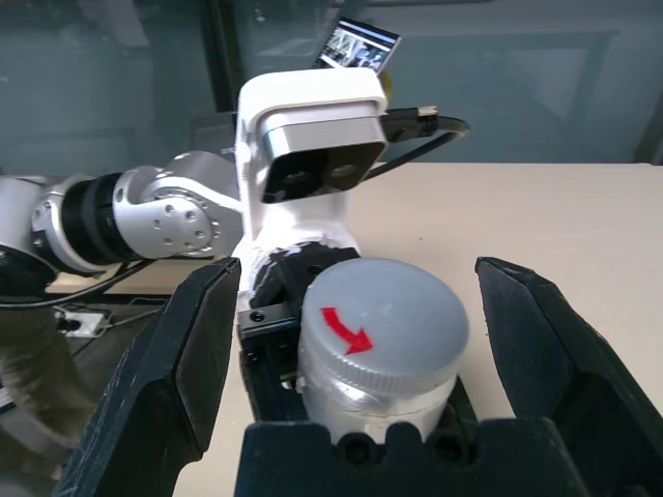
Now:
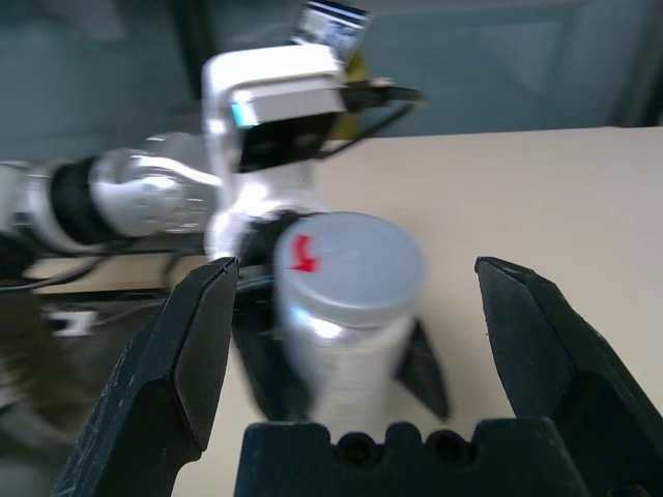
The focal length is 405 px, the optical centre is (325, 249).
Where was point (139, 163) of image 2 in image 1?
[161, 183]
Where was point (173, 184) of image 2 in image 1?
[194, 207]
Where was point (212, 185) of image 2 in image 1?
[235, 211]
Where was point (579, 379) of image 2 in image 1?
on the gripper
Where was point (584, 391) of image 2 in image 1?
on the gripper
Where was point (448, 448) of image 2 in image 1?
on the gripper
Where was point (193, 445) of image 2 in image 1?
on the gripper
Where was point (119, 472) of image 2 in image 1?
on the gripper
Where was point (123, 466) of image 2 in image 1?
on the gripper
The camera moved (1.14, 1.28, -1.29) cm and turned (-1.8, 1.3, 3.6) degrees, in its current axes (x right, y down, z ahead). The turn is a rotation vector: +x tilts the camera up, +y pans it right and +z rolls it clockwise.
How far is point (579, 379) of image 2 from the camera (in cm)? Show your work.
Match in image 1: it moves with the camera, so can't triangulate
Estimated depth: about 7.4 cm
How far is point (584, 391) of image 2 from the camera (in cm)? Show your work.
Match in image 1: it moves with the camera, so can't triangulate
Estimated depth: about 7.5 cm
